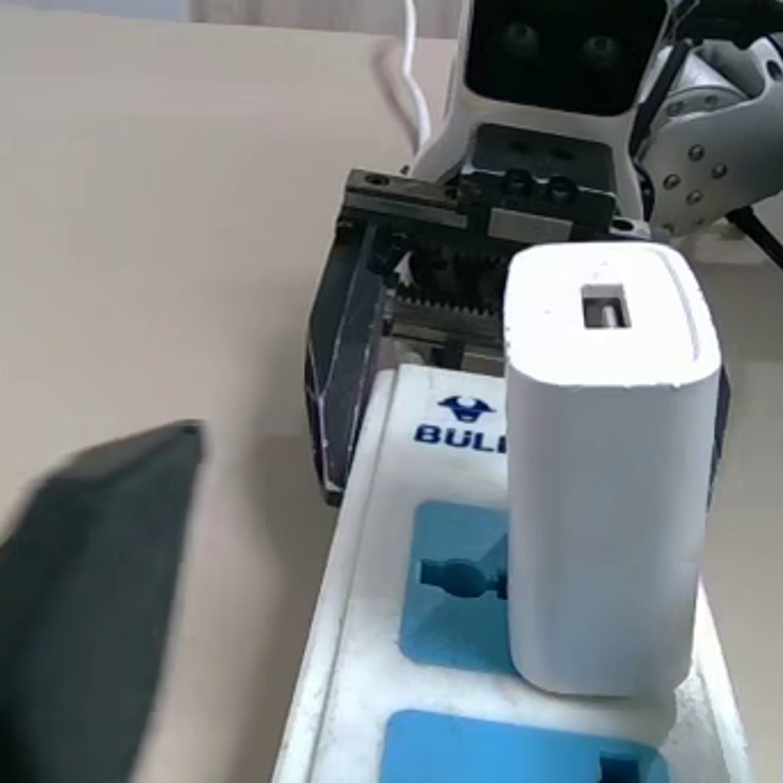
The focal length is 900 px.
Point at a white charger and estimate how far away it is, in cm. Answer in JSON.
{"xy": [610, 461], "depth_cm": 10.0}
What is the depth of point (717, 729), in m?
0.11
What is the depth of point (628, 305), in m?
0.11
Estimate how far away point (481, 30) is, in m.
0.19
